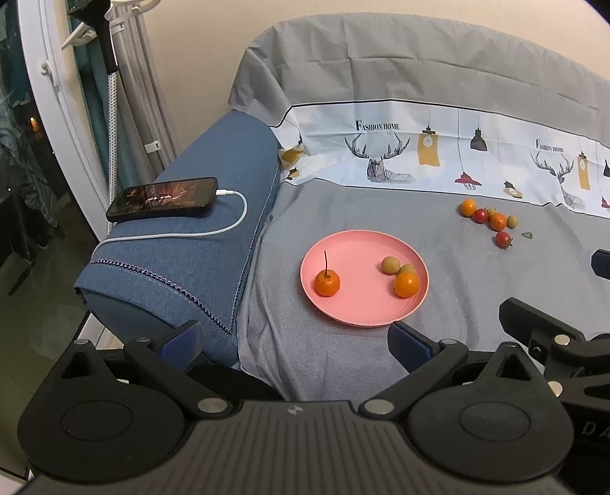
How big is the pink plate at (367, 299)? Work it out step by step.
True size ~ 19.9 cm
Edge pixels: (300, 278), (428, 278)
Size in pixels = 428 - 300 = 128 px
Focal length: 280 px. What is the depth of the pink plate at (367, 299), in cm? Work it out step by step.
Distance = focal length * true size / size in pixels = 280 * 19.9 / 128 = 43.5 cm
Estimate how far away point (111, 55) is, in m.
0.481
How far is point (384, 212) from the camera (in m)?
0.574
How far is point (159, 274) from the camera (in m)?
0.279
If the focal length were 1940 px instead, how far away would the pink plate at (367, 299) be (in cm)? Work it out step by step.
Distance = focal length * true size / size in pixels = 1940 * 19.9 / 128 = 301.6 cm
